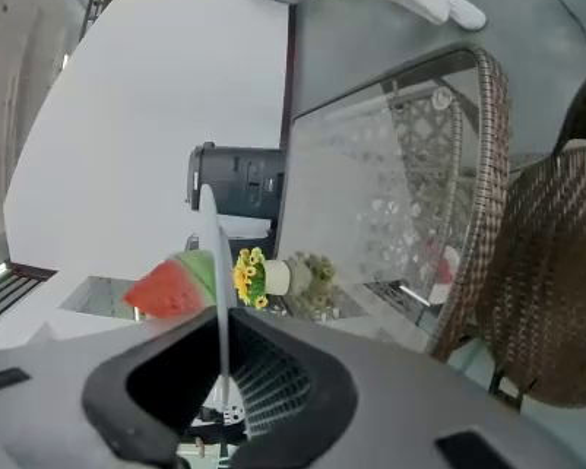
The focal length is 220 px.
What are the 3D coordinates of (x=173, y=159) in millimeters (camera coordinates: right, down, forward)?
(-1182, -737, 1898)

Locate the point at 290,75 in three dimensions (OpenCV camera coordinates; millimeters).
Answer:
(60, -1805, 2177)

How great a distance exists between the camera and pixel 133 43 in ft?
4.495

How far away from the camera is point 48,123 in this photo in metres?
1.233

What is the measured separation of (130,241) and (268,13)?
3.122m

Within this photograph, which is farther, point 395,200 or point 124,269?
point 124,269

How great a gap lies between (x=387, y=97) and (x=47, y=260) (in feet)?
10.952

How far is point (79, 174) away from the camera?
5.073 feet

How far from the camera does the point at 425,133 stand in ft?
0.964

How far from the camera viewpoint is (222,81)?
187.4 cm

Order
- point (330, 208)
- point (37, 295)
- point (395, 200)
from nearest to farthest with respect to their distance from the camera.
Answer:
1. point (395, 200)
2. point (330, 208)
3. point (37, 295)

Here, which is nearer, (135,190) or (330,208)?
(330,208)

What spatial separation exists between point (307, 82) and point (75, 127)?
8.291 ft

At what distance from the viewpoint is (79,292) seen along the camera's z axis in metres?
1.701

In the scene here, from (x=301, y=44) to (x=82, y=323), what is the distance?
141.65 inches

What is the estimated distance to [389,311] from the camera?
36.4cm

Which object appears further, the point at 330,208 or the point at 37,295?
the point at 37,295

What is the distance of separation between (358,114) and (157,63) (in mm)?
2393

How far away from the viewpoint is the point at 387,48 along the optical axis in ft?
3.431

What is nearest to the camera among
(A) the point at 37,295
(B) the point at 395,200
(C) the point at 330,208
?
(B) the point at 395,200

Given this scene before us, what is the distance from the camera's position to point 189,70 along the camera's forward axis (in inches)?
67.12

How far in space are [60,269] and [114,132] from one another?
181.6cm

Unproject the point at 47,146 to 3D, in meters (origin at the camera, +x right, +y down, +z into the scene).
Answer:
(-2.582, -0.864, 1.300)
